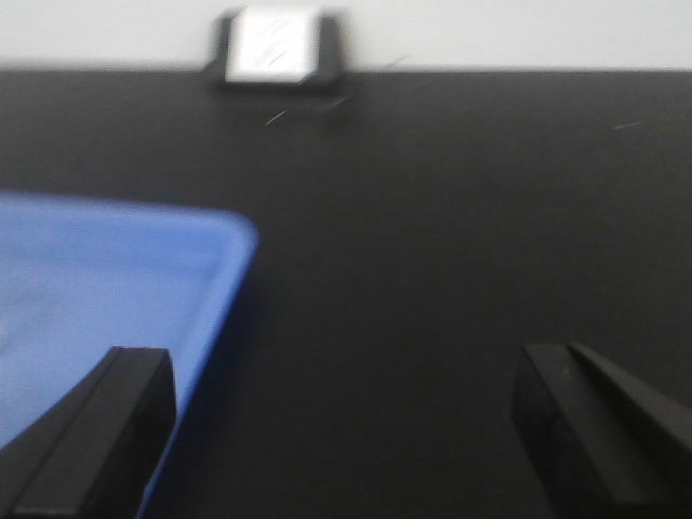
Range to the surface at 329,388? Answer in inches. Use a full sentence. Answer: Relative to the camera, the surface at 329,388 sits at a depth of 12.4 inches.
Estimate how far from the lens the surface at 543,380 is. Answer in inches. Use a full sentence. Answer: The range from the camera to the surface at 543,380 is 4.4 inches.
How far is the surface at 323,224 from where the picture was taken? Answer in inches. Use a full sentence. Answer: The depth of the surface at 323,224 is 16.9 inches.
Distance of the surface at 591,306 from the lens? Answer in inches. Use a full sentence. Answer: The surface at 591,306 appears at a camera distance of 13.9 inches.
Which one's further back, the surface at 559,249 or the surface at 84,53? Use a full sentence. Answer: Between the surface at 84,53 and the surface at 559,249, the one that lies farther from the camera is the surface at 84,53.
